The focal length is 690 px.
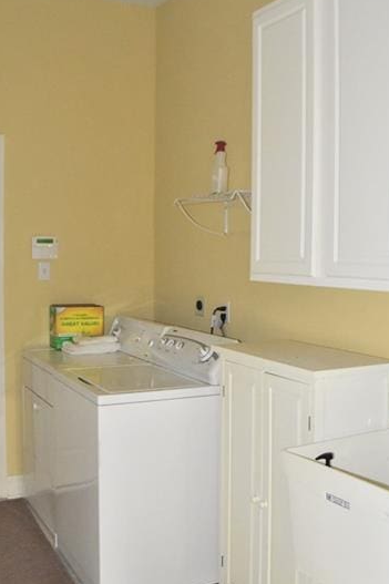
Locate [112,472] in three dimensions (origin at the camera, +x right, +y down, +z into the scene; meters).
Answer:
(-0.32, 0.70, 2.67)

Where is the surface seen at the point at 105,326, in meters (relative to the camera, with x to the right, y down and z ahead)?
(-0.55, 0.21, 4.24)

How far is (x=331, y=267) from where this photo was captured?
2251 mm

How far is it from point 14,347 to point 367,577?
2.72m

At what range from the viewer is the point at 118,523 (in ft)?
8.85

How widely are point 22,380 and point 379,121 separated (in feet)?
8.69

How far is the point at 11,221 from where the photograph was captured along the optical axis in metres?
3.96

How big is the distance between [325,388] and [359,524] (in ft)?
1.71

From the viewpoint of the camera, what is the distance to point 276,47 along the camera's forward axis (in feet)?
8.14

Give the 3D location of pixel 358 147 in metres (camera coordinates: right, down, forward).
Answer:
(0.50, -0.44, 2.12)

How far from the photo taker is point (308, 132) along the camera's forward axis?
7.62 ft

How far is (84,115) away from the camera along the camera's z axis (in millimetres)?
4125

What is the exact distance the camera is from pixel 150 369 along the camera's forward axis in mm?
3272

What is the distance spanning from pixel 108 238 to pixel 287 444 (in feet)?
7.46

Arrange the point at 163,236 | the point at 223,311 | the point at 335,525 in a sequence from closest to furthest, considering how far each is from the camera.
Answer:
the point at 335,525 < the point at 223,311 < the point at 163,236

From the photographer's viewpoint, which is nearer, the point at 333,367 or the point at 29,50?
the point at 333,367

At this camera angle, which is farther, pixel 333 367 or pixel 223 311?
pixel 223 311

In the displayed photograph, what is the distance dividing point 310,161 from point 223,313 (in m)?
1.32

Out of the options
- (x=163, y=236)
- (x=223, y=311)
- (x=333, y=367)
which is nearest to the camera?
(x=333, y=367)

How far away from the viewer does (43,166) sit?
4.04 metres

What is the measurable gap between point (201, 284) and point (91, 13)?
5.82 feet

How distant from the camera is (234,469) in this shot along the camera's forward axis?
2.61m

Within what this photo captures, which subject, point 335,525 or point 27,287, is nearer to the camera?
point 335,525
